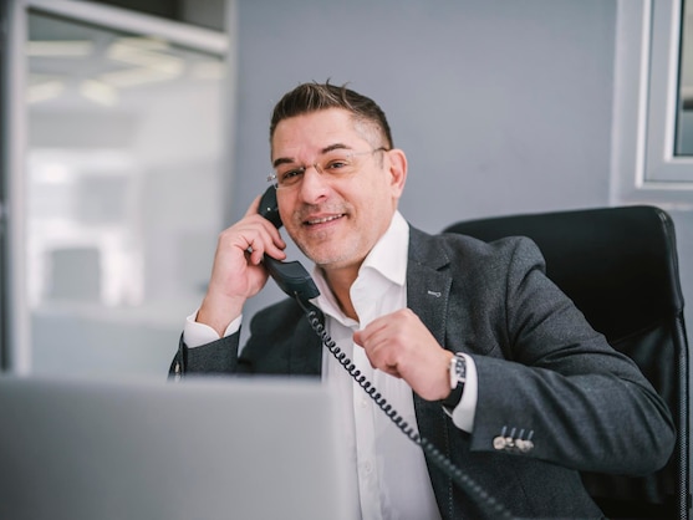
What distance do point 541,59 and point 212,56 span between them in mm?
2089

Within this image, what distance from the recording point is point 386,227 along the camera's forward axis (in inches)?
55.5

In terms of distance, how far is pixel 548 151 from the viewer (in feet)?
5.51

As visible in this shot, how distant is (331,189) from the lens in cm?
134

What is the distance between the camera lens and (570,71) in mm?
1642

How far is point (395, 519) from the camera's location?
118 centimetres

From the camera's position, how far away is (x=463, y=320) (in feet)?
3.97

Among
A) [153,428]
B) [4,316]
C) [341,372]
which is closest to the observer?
[153,428]

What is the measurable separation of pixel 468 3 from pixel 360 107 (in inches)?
22.3

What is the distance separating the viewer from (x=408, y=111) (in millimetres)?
1764

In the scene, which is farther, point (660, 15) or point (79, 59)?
point (79, 59)

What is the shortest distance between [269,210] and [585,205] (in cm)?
81

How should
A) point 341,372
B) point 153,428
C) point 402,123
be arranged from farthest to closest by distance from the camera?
point 402,123 > point 341,372 > point 153,428

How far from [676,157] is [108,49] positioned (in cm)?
262

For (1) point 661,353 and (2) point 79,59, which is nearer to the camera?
(1) point 661,353

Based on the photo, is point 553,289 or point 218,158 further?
point 218,158

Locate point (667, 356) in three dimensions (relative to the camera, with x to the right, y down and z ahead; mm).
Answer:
(559, 168, 1144)

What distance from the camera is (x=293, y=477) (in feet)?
1.79

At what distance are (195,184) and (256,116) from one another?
1549mm

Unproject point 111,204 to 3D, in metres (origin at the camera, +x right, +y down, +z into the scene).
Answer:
(-1.24, -0.29, 3.42)

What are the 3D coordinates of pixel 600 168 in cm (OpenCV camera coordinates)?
(63, -23, 164)

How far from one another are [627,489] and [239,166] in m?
1.38

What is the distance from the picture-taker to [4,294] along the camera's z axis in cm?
297
